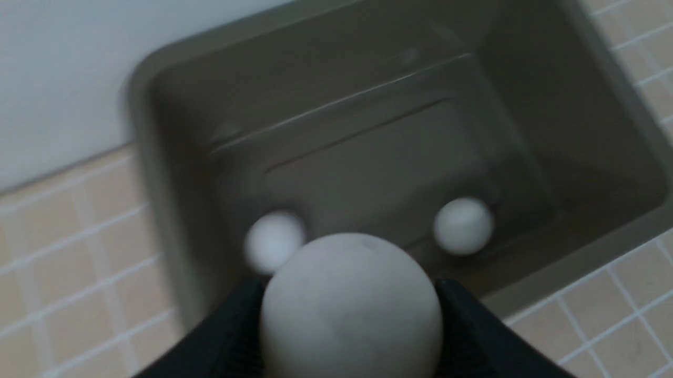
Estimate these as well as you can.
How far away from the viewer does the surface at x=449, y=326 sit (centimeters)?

About 10.2 cm.

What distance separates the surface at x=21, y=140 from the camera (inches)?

About 12.6 in.

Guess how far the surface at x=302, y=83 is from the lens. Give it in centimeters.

About 36.0 cm.

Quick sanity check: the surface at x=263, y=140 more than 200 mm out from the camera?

Yes.

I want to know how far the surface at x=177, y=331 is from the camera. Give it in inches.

About 12.8 in.

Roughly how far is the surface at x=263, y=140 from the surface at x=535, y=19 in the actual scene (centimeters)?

About 22.5 cm.

